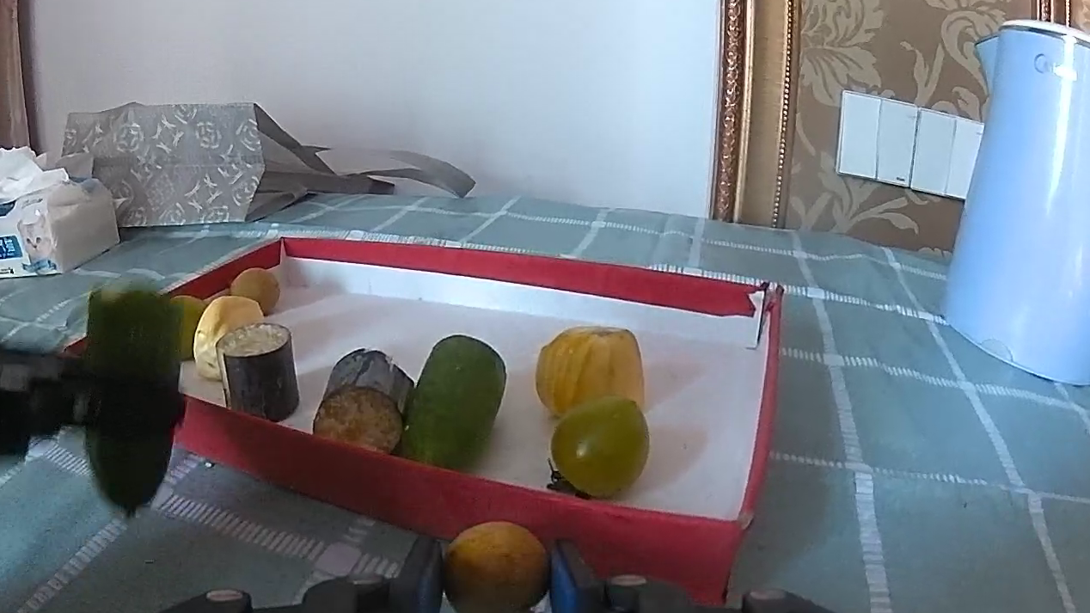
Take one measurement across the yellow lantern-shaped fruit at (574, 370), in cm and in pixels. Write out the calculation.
Physical size ≈ 4.4 cm
Edge pixels: (535, 374), (642, 364)
Size in pixels = sqrt((642 - 535)^2 + (374 - 364)^2) = 107 px
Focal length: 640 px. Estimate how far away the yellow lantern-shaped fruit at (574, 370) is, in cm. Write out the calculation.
Distance = focal length * physical size / size in pixels = 640 * 4.4 / 107 = 26.3 cm
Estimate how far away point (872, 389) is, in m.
0.296
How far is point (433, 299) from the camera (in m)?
0.383
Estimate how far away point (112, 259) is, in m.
0.526
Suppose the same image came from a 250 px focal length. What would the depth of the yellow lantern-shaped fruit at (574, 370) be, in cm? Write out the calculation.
Distance = focal length * physical size / size in pixels = 250 * 4.4 / 107 = 10.3 cm
